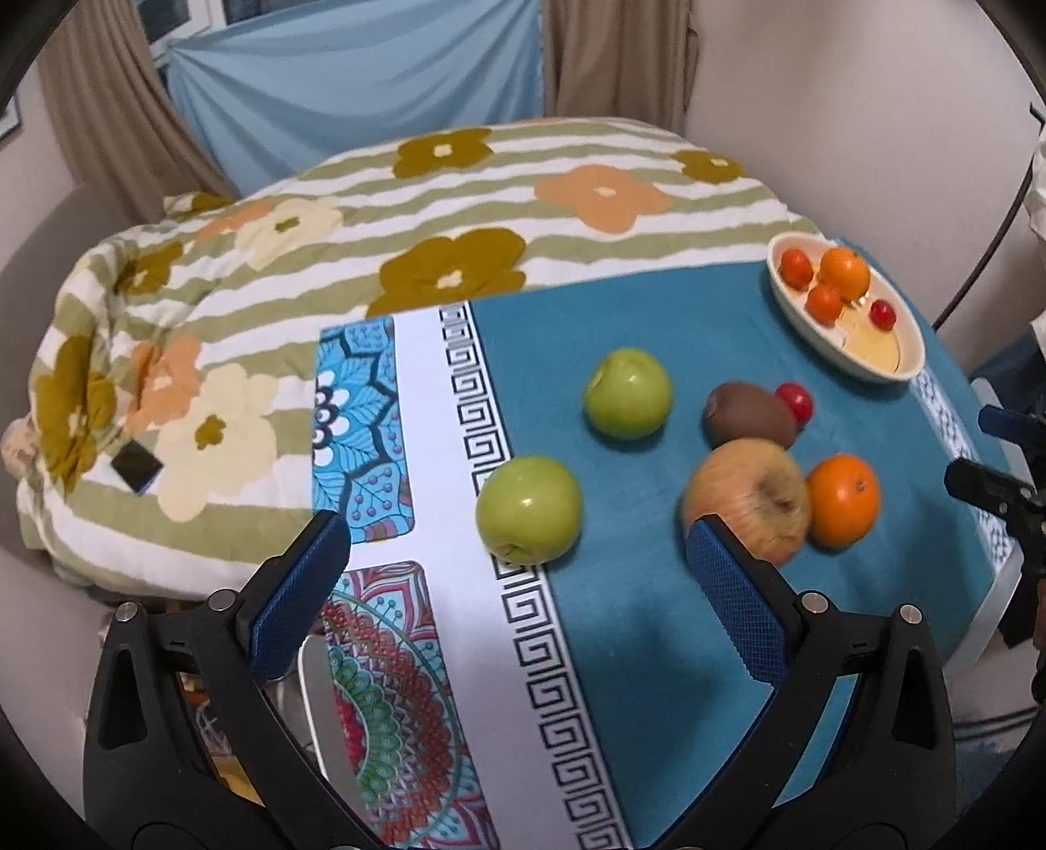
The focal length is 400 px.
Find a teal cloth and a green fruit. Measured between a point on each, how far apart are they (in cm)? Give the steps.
Teal cloth: at (670, 695), depth ~ 15.6 cm
Green fruit: at (528, 506), depth ~ 17.3 cm
Offset across the image ~ 12.9 cm
Depth offset = 17.3 - 15.6 = 1.7 cm
Total distance = sqrt(offset across the image**2 + depth offset**2) = sqrt(12.9**2 + 1.7**2) = 13.0 cm
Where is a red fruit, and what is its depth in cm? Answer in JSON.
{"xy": [801, 403], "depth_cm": 22.3}
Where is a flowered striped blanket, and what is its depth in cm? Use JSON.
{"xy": [187, 337], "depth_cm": 59.3}
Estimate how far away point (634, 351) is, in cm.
22.4
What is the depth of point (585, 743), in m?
0.144
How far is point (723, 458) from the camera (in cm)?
17.4
